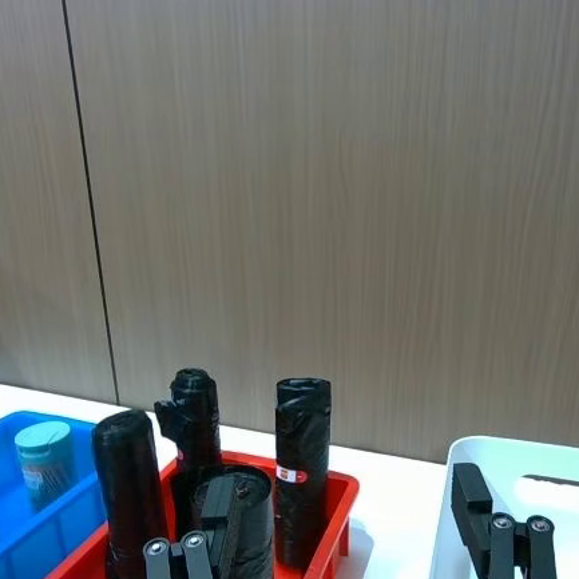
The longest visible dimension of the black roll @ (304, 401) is 16.2 centimeters.
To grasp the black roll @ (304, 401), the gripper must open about 4.0 centimeters.
